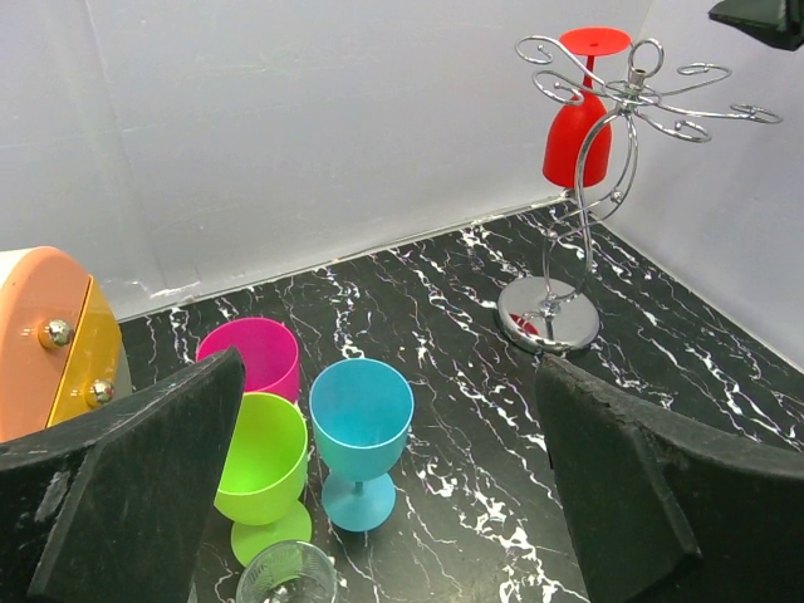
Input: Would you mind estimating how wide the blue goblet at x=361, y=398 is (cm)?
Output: 6.7 centimeters
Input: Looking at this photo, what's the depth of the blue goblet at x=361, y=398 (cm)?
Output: 43.4 centimeters
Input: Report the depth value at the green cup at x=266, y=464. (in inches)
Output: 15.8 inches
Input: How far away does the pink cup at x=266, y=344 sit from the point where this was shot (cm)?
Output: 45.2 centimeters
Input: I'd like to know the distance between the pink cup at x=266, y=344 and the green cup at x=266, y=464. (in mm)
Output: 107 millimeters
